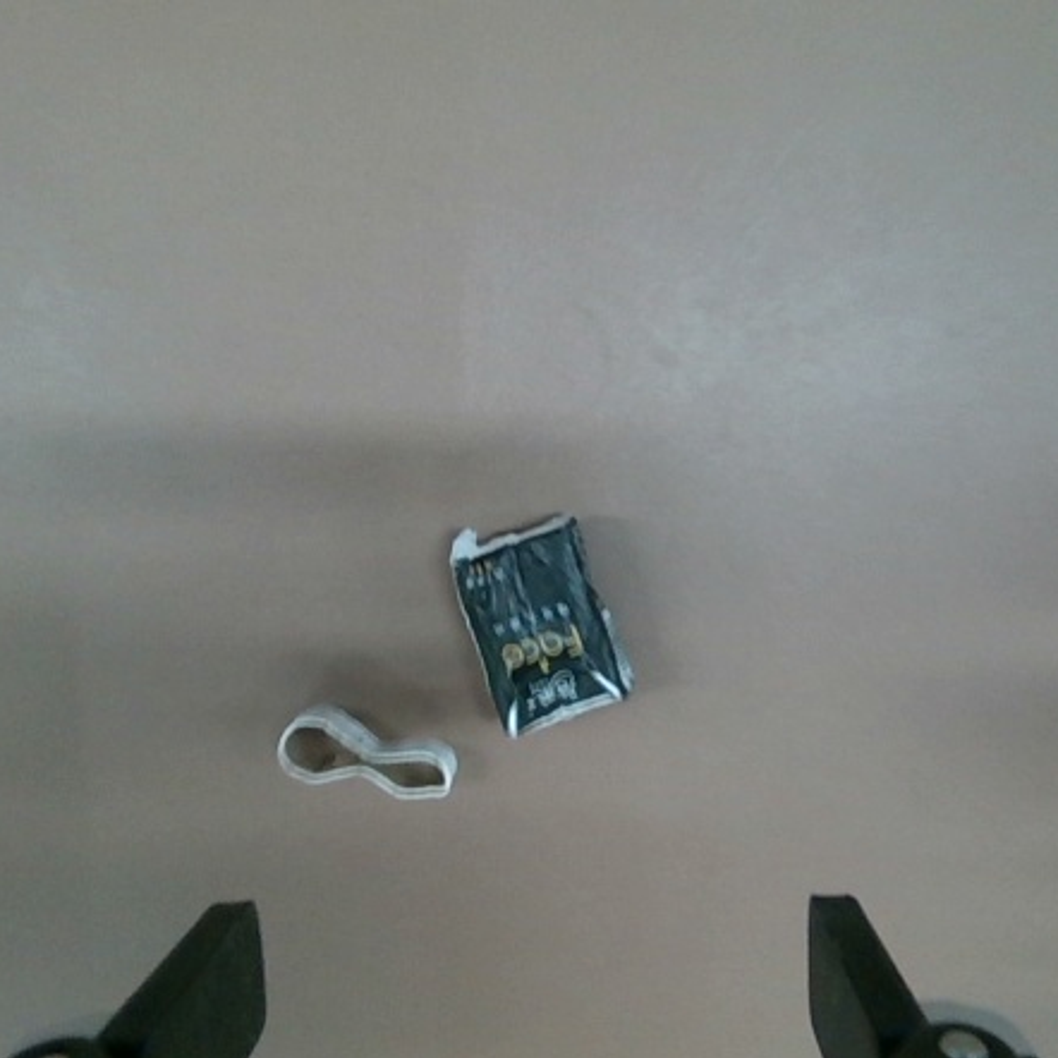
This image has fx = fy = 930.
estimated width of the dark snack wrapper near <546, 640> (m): 0.048
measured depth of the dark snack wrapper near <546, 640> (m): 0.343
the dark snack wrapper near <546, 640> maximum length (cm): 7.0
